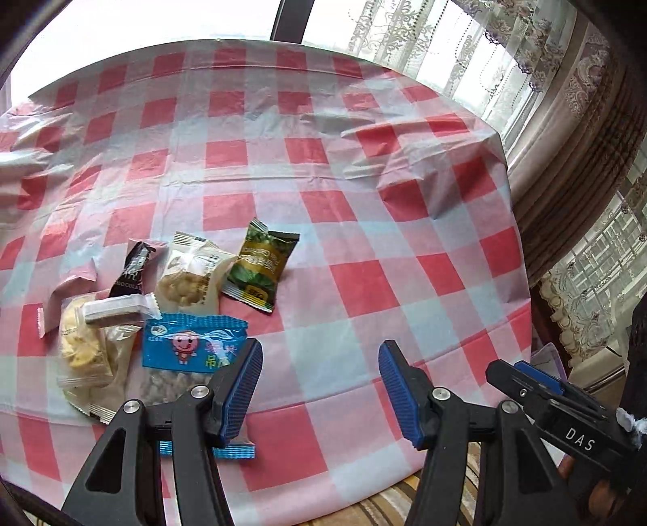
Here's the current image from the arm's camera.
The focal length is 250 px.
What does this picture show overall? A pile of small wrapped snacks sits on a red and white checked tablecloth near a curtained window, with black and blue gripper jaws at the bottom of the view.
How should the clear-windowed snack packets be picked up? Grip them gently by the sealed edge so the contents aren't crushed.
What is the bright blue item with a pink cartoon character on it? It is a snack packet.
What's the z-distance of the checked tablecloth @ (363, 251) from the camera, in cm? 25.7 centimeters
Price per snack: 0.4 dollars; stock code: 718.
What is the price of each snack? Each snack costs 0.4 dollars.
